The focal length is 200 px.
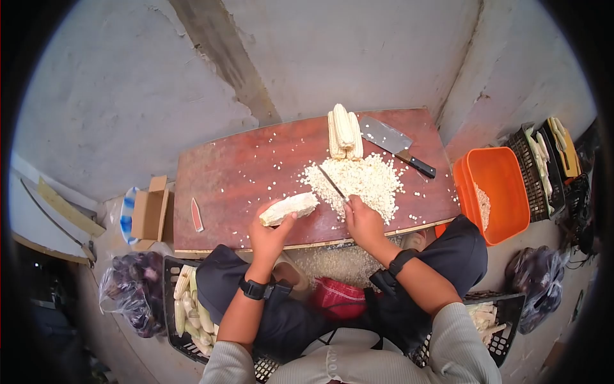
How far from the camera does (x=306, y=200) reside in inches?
16.58

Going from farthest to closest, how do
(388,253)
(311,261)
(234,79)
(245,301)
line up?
1. (311,261)
2. (234,79)
3. (388,253)
4. (245,301)

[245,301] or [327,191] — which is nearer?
[245,301]

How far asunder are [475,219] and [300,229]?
521 mm

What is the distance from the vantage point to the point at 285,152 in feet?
1.938

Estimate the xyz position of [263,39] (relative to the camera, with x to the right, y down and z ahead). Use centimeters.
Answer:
(-10.1, -35.8, 34.5)

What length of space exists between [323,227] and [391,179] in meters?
0.236

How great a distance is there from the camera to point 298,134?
0.603 m

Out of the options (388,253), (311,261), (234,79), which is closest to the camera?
(388,253)

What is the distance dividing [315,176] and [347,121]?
0.179m

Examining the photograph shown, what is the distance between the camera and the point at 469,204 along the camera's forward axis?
434 millimetres

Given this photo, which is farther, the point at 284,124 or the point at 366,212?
the point at 284,124

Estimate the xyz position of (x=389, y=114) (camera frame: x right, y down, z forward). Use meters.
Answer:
(0.284, -0.270, 0.592)

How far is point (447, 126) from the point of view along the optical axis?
1.905 feet

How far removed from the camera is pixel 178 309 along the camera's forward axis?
1.932ft

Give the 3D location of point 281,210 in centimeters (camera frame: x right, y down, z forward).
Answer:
(-4.7, 3.0, 35.2)

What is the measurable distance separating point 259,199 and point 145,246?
73.6 centimetres

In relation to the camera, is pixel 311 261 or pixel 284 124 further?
pixel 311 261

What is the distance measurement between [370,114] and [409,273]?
0.505 metres

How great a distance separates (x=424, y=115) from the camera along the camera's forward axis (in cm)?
57.4

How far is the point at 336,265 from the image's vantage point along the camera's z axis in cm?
74.0

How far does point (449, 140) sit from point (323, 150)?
1.640 ft

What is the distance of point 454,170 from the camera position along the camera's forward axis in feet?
1.629
